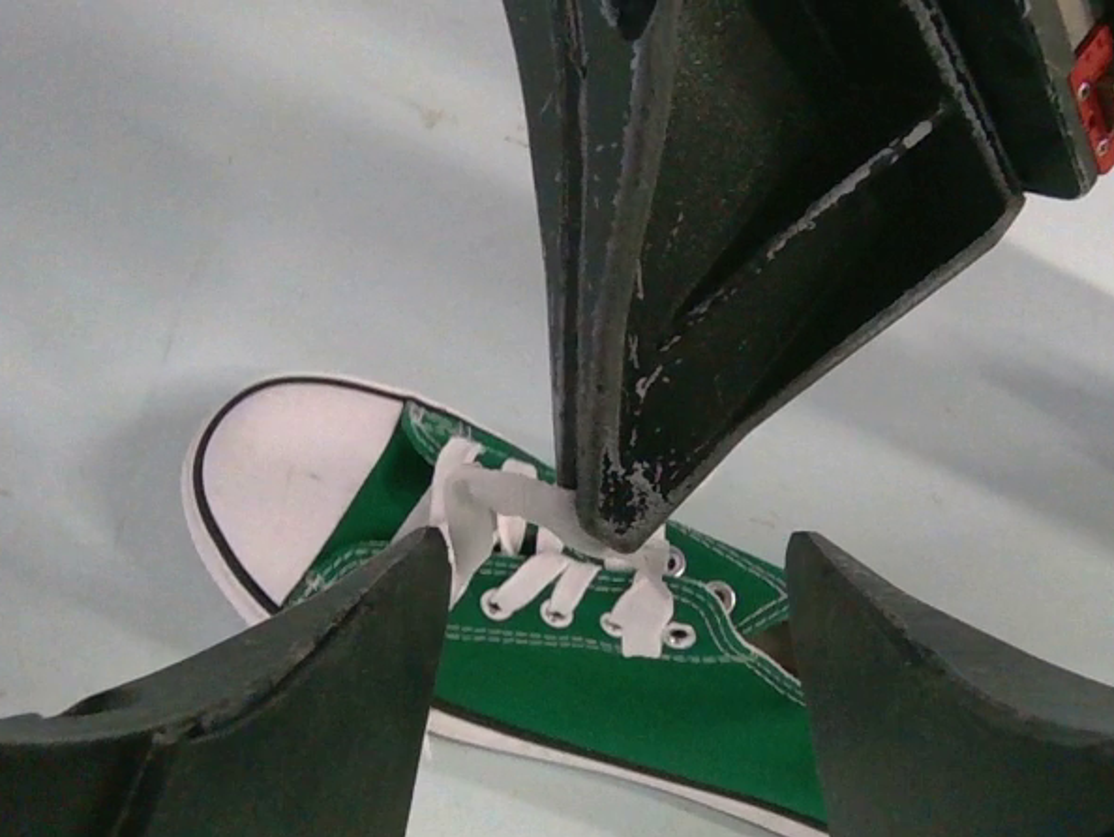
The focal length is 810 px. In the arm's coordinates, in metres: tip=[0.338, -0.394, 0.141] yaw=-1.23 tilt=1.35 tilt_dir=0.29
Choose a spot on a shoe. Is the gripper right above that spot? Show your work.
Shoe: pixel (614, 674)
Going straight down, the gripper lands at: (609, 548)
Gap right in the image ≈ 0.017 m
Gap up in the image ≈ -0.005 m
Image right, in the arm's axes = (cos(yaw), sin(yaw)) = (cos(-1.23), sin(-1.23)) = (0.334, -0.942)
Image up, in the arm's axes = (-sin(yaw), cos(yaw)) = (0.942, 0.334)
Move = gap right * image right + gap up * image up = 0.017 * (0.334, -0.942) + (-0.005) * (0.942, 0.334) = (0.001, -0.018) m
New position = tip + move = (0.338, -0.394) + (0.001, -0.018) = (0.339, -0.412) m
Distance to move = sqrt(0.001^2 + (-0.018)^2) = 0.018 m
Lined up (within 0.02 m)? 0.018 < 0.02, so yes
